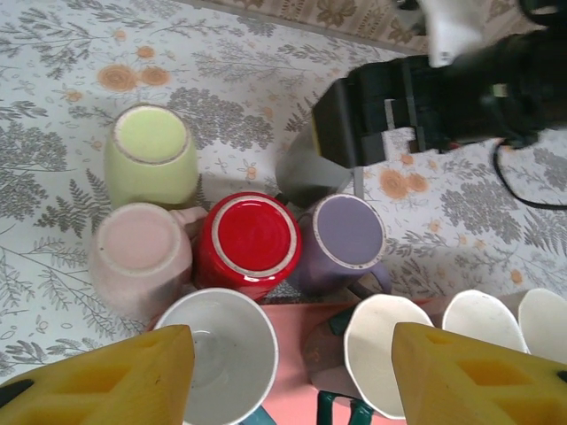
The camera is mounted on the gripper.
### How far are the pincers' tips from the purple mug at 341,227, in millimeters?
220mm.

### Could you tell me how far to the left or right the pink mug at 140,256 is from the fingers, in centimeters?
Left 9.9cm.

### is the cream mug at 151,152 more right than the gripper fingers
No.

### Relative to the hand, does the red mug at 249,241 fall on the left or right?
Left.

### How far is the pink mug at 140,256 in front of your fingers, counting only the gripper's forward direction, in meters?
0.122m.

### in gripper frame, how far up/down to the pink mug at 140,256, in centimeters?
Down 5.3cm.

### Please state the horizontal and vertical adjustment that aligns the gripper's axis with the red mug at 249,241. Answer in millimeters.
Left 32mm, down 69mm.

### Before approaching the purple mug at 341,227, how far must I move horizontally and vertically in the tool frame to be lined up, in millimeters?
Right 46mm, down 74mm.

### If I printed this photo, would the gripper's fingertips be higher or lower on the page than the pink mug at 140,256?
Lower.

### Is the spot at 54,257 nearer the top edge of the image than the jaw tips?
Yes.

